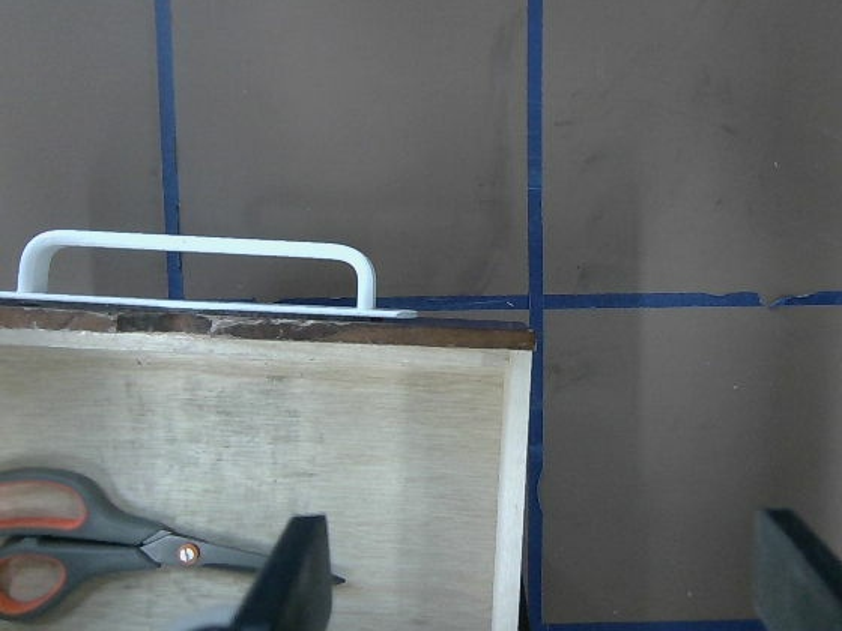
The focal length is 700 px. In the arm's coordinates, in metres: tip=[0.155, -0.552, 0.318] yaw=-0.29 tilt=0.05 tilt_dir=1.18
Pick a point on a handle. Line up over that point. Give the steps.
Handle: at (45, 502)
Spot straight below the gripper: (509, 381)
Gap right in the image: about -0.230 m
Gap up in the image: about -0.061 m
Image right, in the arm's axes = (cos(yaw), sin(yaw)) = (cos(-0.29), sin(-0.29)) = (0.958, -0.286)
Image up, in the arm's axes = (-sin(yaw), cos(yaw)) = (0.286, 0.958)
Move = gap right * image right + gap up * image up = -0.230 * (0.958, -0.286) + (-0.061) * (0.286, 0.958) = (-0.238, 0.007) m
New position = tip + move = (0.155, -0.552) + (-0.238, 0.007) = (-0.083, -0.545) m
Distance to move = sqrt((-0.238)^2 + 0.007^2) = 0.238 m
Lined up to begin with (within 0.02 m)? 0.238 >= 0.02, so no
